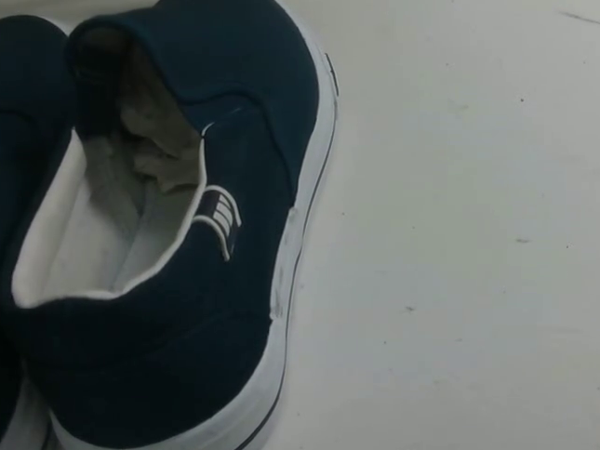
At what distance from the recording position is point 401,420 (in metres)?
0.28

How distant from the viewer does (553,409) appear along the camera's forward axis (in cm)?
27.2

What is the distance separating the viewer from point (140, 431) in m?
0.26

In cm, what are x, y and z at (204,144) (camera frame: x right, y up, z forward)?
(-3.1, 2.6, 28.6)

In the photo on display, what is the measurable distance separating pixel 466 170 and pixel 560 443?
5.52 inches

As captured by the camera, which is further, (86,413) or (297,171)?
(297,171)

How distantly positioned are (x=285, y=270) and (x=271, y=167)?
0.123 feet

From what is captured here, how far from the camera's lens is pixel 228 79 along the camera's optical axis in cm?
31.4

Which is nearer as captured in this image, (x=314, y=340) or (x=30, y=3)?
(x=314, y=340)

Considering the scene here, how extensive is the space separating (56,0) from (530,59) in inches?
11.36

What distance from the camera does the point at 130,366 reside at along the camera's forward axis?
247mm

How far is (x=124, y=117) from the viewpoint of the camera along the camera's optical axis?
33.8cm

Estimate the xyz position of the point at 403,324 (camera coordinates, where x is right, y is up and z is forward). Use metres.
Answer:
(0.038, -0.037, 0.311)

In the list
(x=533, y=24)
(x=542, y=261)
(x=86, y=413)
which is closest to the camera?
(x=86, y=413)

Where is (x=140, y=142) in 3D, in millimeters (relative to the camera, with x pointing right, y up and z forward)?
(-63, 33, 351)

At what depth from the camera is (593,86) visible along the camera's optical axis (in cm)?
38.8

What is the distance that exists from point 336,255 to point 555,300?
9.1 cm

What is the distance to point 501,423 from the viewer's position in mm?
272

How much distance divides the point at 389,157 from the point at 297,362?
117mm

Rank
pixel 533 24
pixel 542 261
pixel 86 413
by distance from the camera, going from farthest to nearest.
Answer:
pixel 533 24 > pixel 542 261 > pixel 86 413

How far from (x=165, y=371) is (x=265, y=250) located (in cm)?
5.9

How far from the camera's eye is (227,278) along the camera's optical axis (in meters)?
0.26
